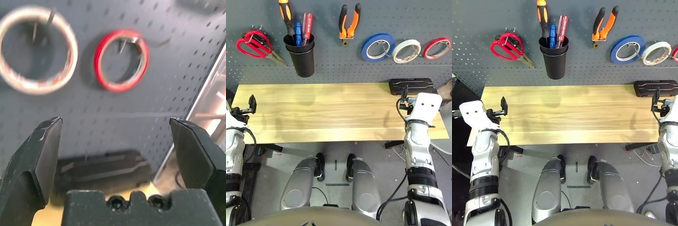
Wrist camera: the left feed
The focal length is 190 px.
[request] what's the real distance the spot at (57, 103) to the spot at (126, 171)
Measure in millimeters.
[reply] Looks like 181 mm.
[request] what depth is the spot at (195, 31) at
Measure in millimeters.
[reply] 328 mm or so.
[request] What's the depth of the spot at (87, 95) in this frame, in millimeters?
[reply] Roughly 298 mm from the viewpoint.
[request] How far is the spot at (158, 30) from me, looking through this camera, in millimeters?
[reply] Roughly 294 mm.
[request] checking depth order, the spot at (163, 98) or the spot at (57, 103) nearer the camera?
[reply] The spot at (57, 103).
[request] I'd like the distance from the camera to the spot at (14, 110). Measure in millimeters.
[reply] Roughly 255 mm from the viewpoint.
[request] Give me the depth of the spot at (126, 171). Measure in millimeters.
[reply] About 352 mm from the camera.
